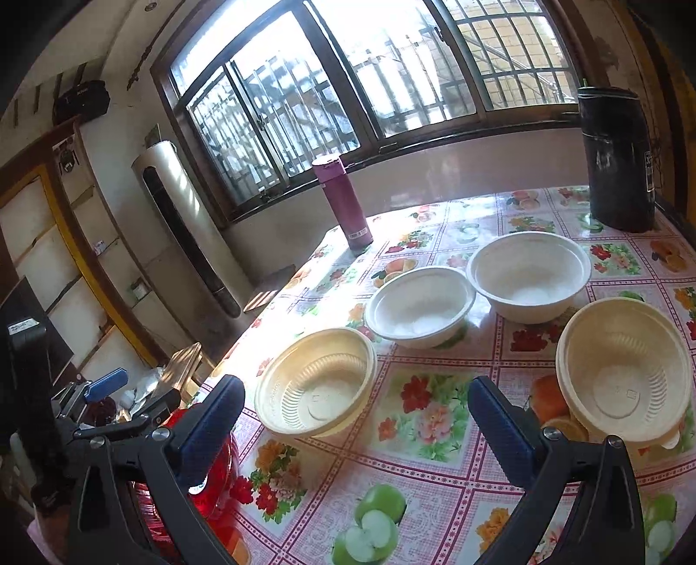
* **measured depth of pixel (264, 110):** 1.310 metres
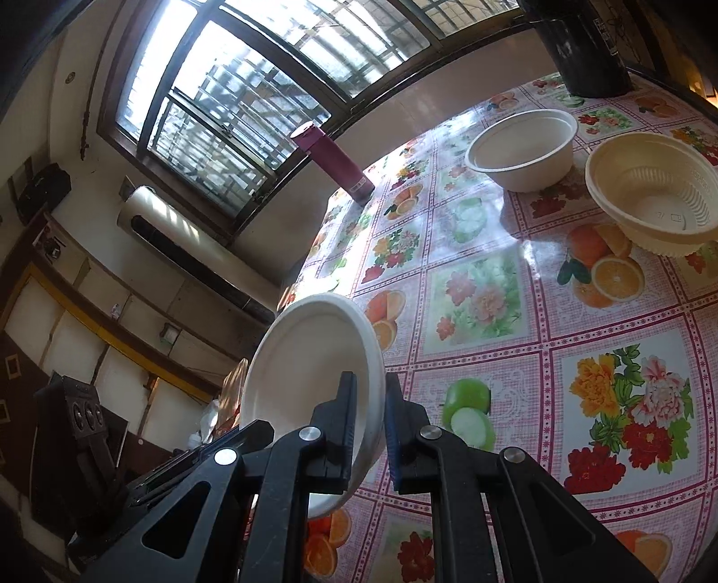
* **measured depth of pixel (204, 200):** 1.756 metres
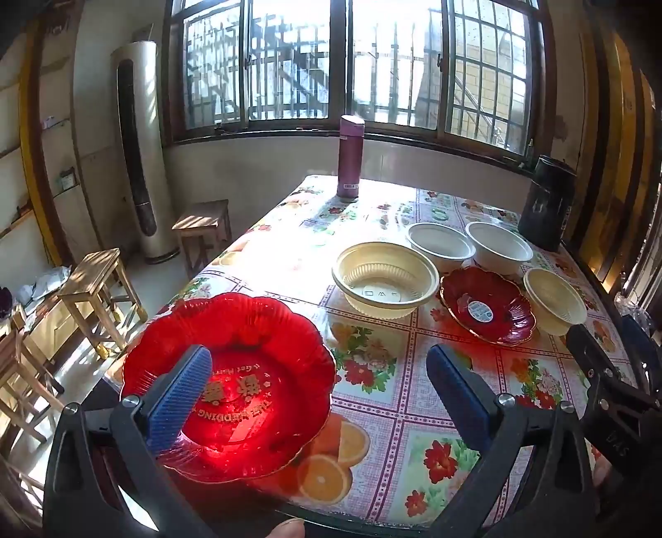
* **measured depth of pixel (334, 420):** 0.198 metres
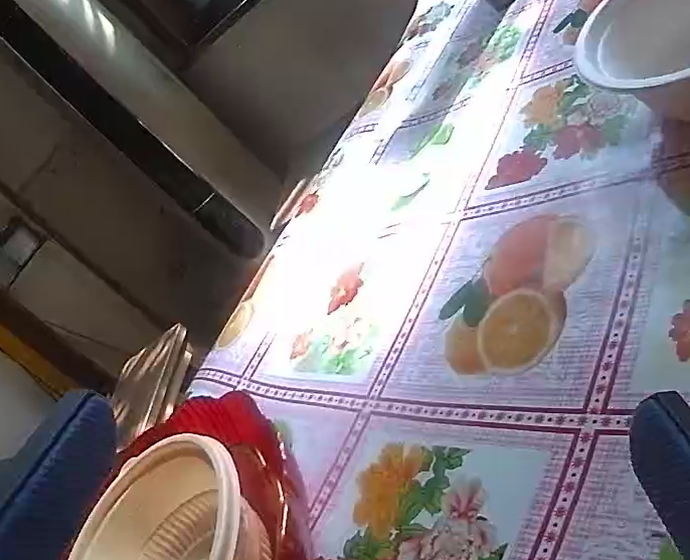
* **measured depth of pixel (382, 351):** 0.317 metres
